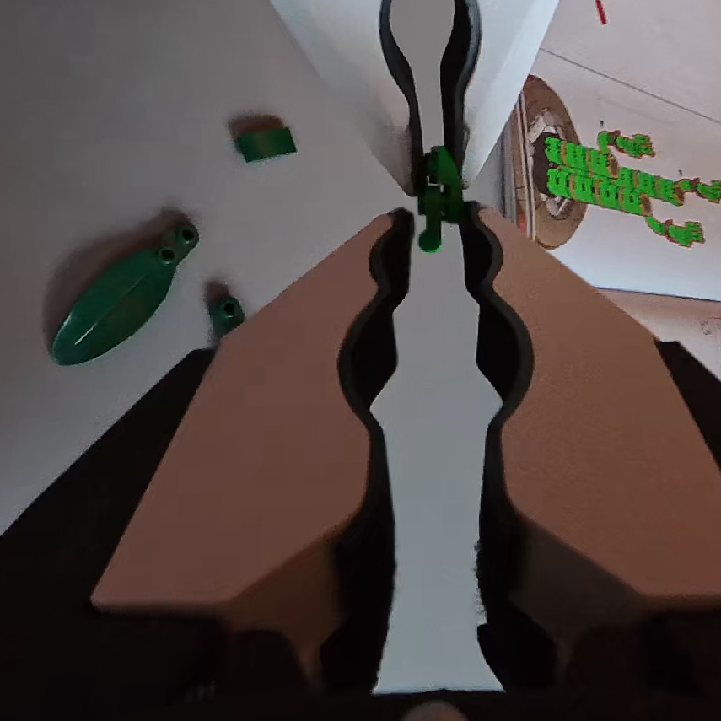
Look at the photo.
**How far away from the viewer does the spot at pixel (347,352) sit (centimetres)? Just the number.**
9.6

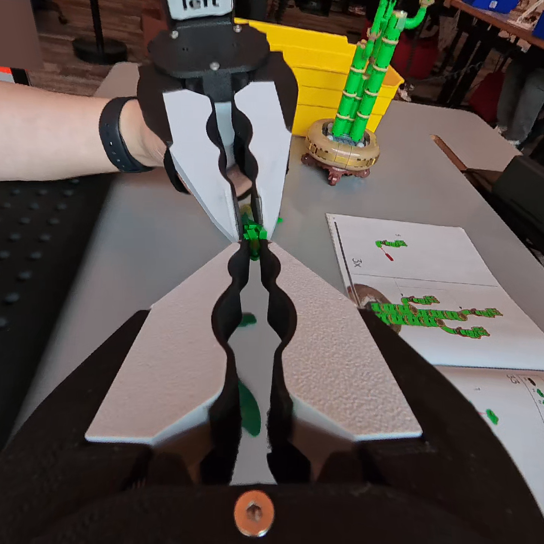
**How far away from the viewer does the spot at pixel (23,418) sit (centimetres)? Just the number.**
20.8

